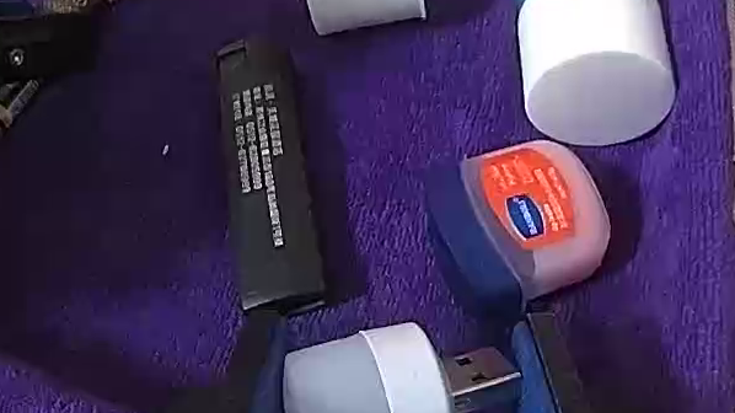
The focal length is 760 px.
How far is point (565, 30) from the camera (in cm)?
16.5
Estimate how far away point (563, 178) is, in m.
0.159
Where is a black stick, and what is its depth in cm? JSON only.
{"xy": [271, 192], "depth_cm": 17.6}
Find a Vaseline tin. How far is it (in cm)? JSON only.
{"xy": [541, 210], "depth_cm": 15.4}
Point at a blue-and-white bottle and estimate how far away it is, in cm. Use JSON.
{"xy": [590, 20], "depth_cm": 16.3}
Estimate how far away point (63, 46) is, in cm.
20.2
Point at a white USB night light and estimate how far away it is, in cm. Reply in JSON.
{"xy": [387, 401], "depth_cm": 10.4}
